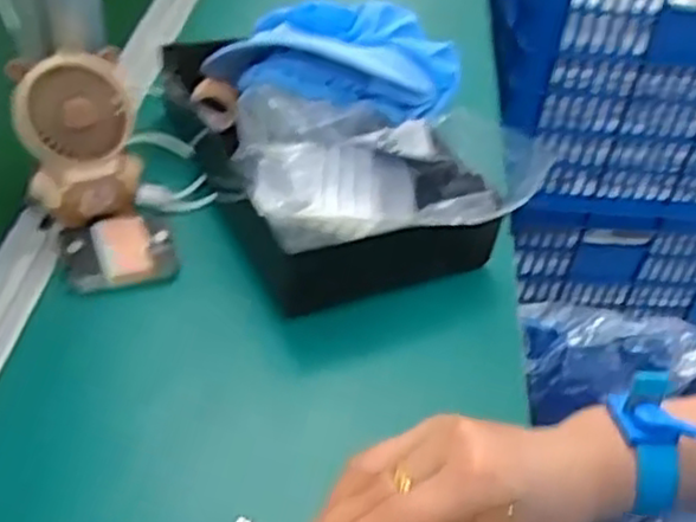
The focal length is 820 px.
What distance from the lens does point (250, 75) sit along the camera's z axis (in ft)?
1.88

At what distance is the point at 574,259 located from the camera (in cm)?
126.5

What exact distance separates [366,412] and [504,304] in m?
0.12

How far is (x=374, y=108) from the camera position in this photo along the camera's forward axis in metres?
0.59

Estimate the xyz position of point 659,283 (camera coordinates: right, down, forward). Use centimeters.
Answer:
(50.4, 3.6, 128.8)

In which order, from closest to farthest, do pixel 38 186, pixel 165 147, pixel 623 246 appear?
pixel 38 186 → pixel 165 147 → pixel 623 246

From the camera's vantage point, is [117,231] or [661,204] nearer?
[117,231]

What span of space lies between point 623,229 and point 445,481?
96.5 cm

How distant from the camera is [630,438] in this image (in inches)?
14.89

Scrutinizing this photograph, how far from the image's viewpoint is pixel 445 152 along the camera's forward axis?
0.56 m

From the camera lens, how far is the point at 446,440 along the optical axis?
1.175ft

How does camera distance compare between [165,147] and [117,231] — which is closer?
[117,231]

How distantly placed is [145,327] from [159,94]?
22.9cm

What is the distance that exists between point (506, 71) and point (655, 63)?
0.635 ft

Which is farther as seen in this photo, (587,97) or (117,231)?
(587,97)

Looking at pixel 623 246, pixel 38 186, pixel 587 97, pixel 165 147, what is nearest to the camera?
pixel 38 186

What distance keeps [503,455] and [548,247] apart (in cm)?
93.7

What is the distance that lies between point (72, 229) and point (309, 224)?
150 mm

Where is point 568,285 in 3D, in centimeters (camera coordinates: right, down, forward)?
(35.5, 4.0, 129.2)

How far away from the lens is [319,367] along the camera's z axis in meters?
0.54

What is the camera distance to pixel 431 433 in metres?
0.37

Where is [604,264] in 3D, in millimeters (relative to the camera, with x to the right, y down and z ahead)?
(405, 5, 1266)

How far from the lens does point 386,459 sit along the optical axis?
374 mm
